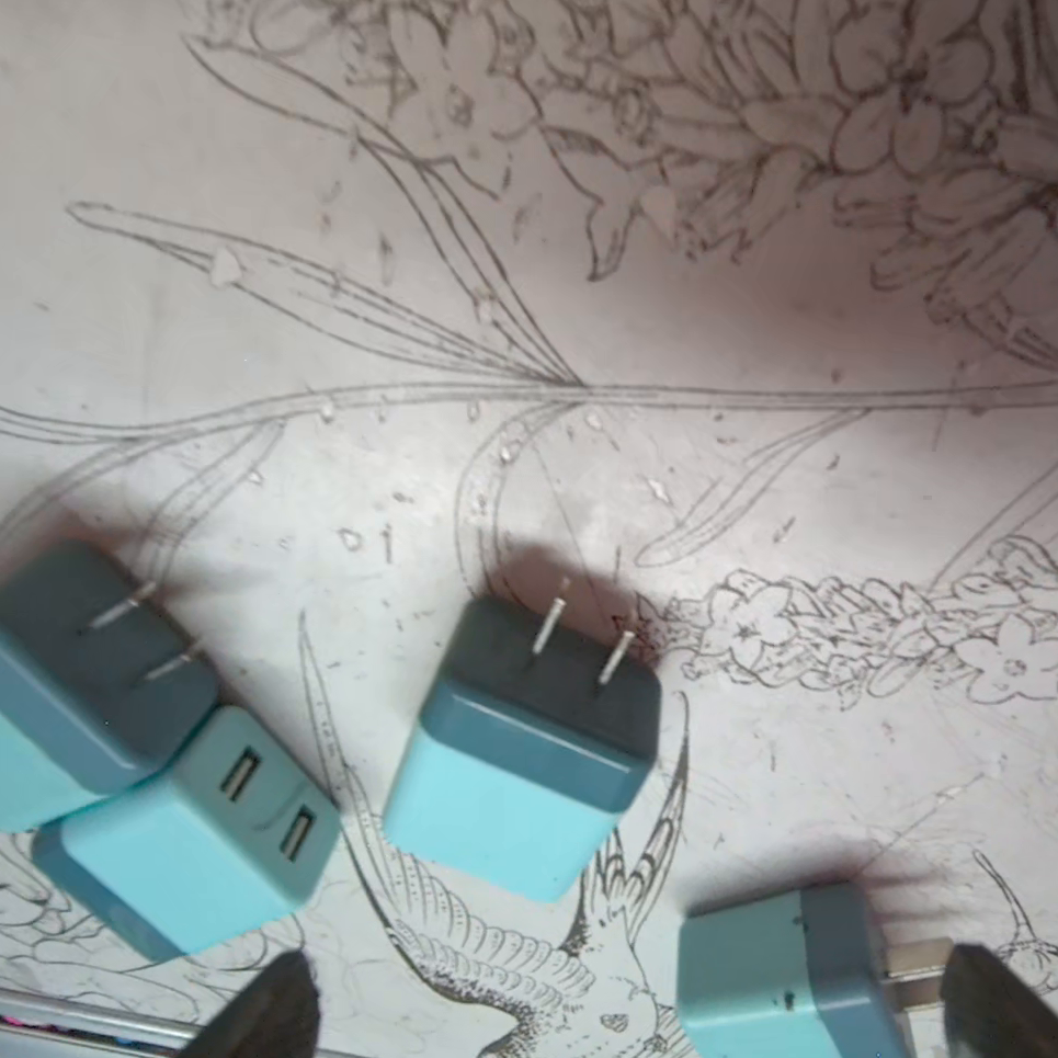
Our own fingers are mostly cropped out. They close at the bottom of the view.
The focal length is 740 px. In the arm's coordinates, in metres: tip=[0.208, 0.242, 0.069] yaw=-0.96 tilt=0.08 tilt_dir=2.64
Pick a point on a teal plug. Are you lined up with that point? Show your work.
Teal plug: pixel (526, 763)
Where the gripper would land: (653, 766)
Gap right in the picture ≈ -0.022 m
Gap up in the picture ≈ 0.003 m
Picture right, in the arm's axes = (cos(yaw), sin(yaw)) = (cos(-0.96), sin(-0.96)) = (0.574, -0.819)
Picture up, in the arm's axes = (-sin(yaw), cos(yaw)) = (0.819, 0.574)
Move = gap right × picture right + gap up × picture up = -0.022 × (0.574, -0.819) + 0.003 × (0.819, 0.574) = (-0.010, 0.020) m
Target = tip + move = (0.208, 0.242) + (-0.010, 0.020) = (0.198, 0.262) m
Length of the move = √((-0.010)² + 0.020²) = 0.022 m
Lined up (within 0.02 m)? 0.022 ≥ 0.02, so no
